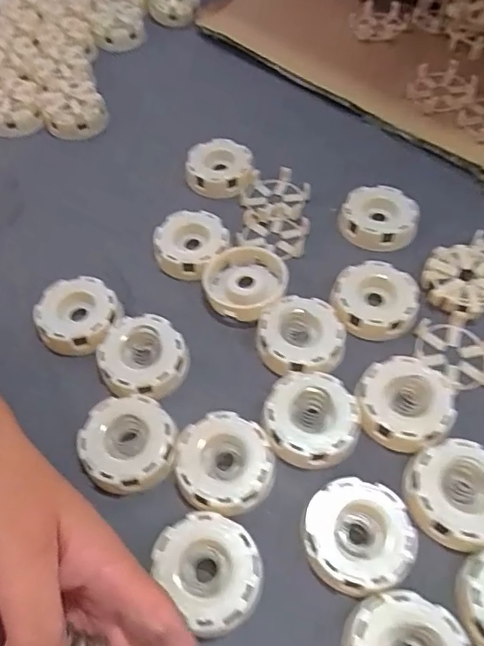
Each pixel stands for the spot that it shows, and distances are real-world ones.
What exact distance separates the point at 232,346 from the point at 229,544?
158 mm

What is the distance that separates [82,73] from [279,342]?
413 mm

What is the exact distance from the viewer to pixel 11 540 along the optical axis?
0.684 ft

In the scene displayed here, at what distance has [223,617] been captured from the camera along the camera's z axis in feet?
0.94

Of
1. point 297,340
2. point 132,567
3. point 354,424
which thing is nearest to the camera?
point 132,567

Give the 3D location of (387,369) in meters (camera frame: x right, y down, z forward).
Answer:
(0.105, 0.034, 0.372)

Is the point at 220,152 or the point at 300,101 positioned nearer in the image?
the point at 220,152

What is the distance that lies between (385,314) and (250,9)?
570mm

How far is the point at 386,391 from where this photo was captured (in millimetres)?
367

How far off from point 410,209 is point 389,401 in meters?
0.19

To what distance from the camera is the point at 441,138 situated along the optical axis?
0.53m

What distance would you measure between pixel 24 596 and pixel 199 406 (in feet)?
0.63

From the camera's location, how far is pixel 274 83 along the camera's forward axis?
0.63 metres

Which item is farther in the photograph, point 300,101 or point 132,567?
point 300,101

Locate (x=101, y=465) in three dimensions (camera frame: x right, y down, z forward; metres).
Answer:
(-0.094, 0.095, 0.336)

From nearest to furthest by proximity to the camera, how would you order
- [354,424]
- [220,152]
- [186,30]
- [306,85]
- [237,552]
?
[237,552]
[354,424]
[220,152]
[306,85]
[186,30]

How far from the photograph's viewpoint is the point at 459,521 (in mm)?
311

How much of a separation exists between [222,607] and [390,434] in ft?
0.51

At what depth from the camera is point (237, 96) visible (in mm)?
668

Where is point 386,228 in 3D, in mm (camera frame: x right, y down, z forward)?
(126, -82, 451)

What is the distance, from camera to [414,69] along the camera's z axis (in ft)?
1.87

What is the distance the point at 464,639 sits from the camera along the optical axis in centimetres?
27.7

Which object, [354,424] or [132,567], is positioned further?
[354,424]
